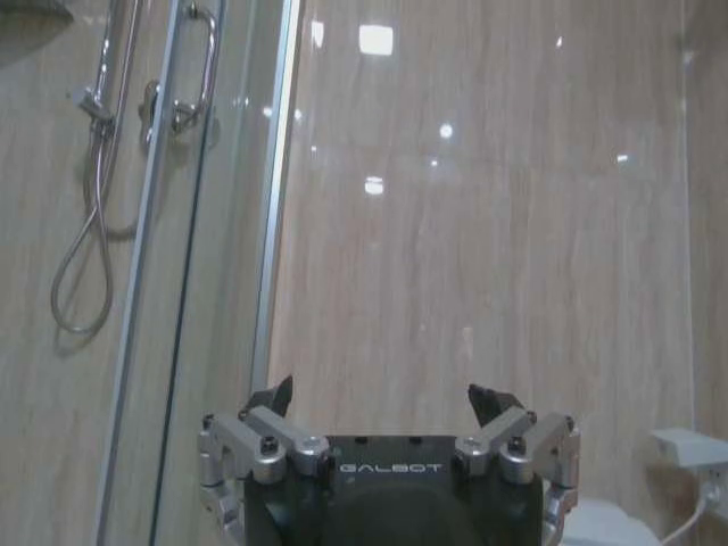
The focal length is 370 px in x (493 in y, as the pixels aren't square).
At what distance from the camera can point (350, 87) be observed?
39.10 inches

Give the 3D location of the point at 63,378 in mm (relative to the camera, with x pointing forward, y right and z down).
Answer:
(910, -734, 182)

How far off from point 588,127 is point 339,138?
0.66 m

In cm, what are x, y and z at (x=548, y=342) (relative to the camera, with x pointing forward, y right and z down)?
(88.0, 45.1, 11.5)

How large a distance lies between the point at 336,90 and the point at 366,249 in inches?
13.54

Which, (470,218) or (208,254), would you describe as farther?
(470,218)

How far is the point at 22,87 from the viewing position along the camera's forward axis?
1.00 metres

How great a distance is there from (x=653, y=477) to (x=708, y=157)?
586 millimetres

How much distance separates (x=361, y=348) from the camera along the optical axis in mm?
874

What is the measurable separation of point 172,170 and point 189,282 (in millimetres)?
137

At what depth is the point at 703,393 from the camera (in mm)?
828

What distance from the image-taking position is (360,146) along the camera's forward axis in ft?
3.19

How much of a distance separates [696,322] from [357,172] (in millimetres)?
869

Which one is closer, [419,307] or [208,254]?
[208,254]

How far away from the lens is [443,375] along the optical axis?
86.2 cm

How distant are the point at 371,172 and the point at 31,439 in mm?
960

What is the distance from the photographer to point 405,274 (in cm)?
90.9

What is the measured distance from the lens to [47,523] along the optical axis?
2.848 feet

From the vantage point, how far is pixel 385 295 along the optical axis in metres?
0.90

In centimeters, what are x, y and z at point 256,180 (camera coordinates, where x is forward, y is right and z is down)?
(91.1, -26.0, -18.4)
